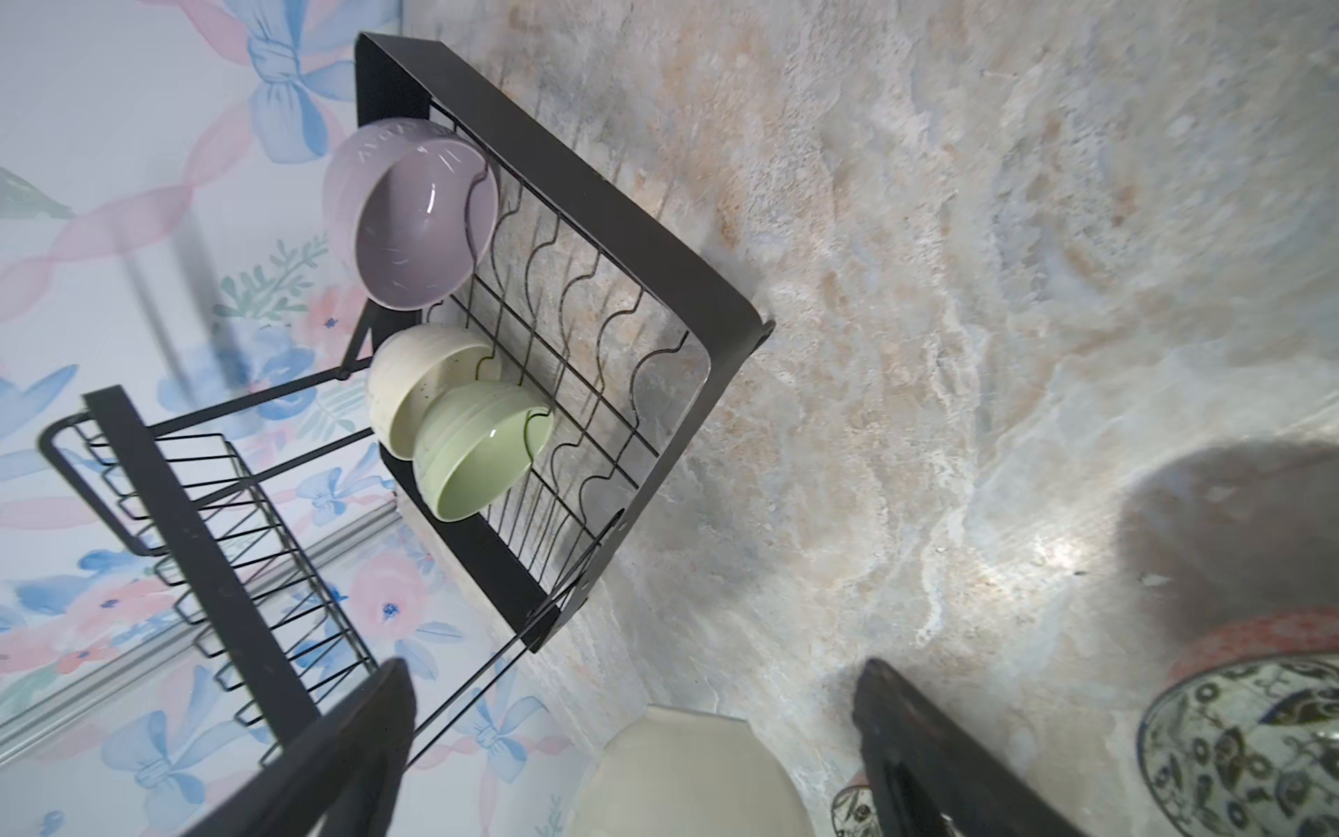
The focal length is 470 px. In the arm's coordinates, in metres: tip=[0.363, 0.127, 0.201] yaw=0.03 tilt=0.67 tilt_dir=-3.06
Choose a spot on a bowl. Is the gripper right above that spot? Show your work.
Bowl: pixel (485, 428)
Spot straight below the gripper: (894, 369)
Offset right in the picture ≈ -0.226 m
Offset up in the picture ≈ -0.071 m
Picture right, in the arm's axes = (cos(yaw), sin(yaw)) = (cos(0.03), sin(0.03)) = (1.000, 0.030)
Picture up, in the arm's axes = (-sin(yaw), cos(yaw)) = (-0.030, 1.000)
Move = offset right × picture right + offset up × picture up = -0.226 × (1.000, 0.030) + (-0.071) × (-0.030, 1.000) = (-0.224, -0.078) m
New position = tip + move = (0.363, 0.127) + (-0.224, -0.078) = (0.139, 0.049) m
Distance to move = √((-0.224)² + (-0.078)²) = 0.237 m
Lined up (within 0.02 m)? 0.237 ≥ 0.02, so no
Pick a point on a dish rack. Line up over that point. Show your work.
Dish rack: pixel (611, 321)
Spot straight below the gripper: (894, 369)
Offset right in the picture ≈ -0.183 m
Offset up in the picture ≈ -0.012 m (measured parallel to the ground, though from here the point appears above the landing spot)
Picture right, in the arm's axes = (cos(yaw), sin(yaw)) = (cos(0.03), sin(0.03)) = (1.000, 0.030)
Picture up, in the arm's axes = (-sin(yaw), cos(yaw)) = (-0.030, 1.000)
Move = offset right × picture right + offset up × picture up = -0.183 × (1.000, 0.030) + (-0.012) × (-0.030, 1.000) = (-0.183, -0.017) m
New position = tip + move = (0.363, 0.127) + (-0.183, -0.017) = (0.180, 0.110) m
Distance to move = √((-0.183)² + (-0.017)²) = 0.184 m
Already lined up (within 0.02 m)? 0.184 ≥ 0.02, so no
